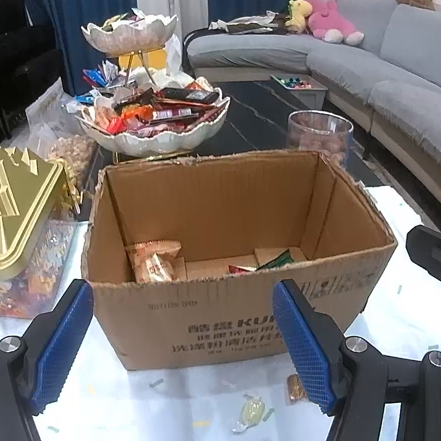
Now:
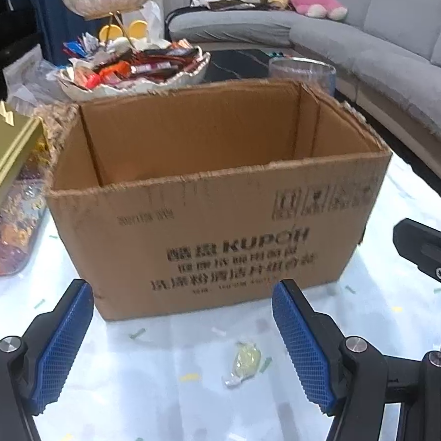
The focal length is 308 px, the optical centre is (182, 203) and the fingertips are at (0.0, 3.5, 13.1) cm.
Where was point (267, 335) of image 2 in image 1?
[272, 388]
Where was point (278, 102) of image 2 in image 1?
[296, 170]
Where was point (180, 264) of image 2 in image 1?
[199, 335]
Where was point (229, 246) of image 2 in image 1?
[243, 323]
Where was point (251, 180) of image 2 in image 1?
[266, 278]
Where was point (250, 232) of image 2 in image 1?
[263, 313]
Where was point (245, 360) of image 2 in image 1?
[250, 411]
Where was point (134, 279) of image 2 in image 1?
[156, 342]
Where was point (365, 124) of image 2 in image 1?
[375, 204]
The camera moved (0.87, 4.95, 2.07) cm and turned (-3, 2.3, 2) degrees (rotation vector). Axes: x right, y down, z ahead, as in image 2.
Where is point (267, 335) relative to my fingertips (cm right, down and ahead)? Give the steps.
Same point in image 1: (272, 388)
Lens distortion: too large to triangulate
Depth by eye ≈ 24.2 cm
Right of the camera ≈ 7.4 cm
Down from the camera ≈ 11.4 cm
Offset = (right, down, depth) − fingertips = (7.4, 11.4, 24.2) − (0.0, 3.5, 13.1) = (7.4, 7.9, 11.1) cm
Between the fingers? no
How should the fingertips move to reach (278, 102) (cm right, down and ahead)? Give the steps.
Same point in image 1: (296, 170)
Lens distortion: too large to triangulate
Depth by eye ≈ 29.5 cm
Right of the camera ≈ 9.9 cm
Down from the camera ≈ -10.4 cm
Offset = (right, down, depth) − fingertips = (9.9, -10.4, 29.5) − (0.0, 3.5, 13.1) = (9.9, -13.9, 16.4) cm
Between the fingers? no
